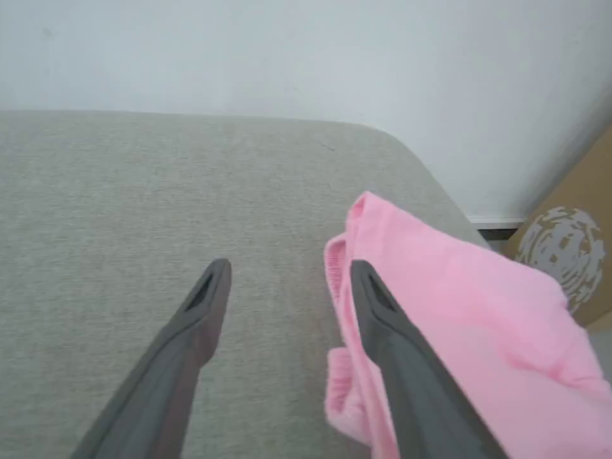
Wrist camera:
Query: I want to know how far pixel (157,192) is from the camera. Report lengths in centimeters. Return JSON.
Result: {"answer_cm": 24.3}
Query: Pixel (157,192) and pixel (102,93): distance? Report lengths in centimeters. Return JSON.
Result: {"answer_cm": 29.4}
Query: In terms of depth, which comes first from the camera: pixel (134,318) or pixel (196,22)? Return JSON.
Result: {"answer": "pixel (134,318)"}
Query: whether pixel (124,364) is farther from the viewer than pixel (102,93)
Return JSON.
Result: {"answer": false}
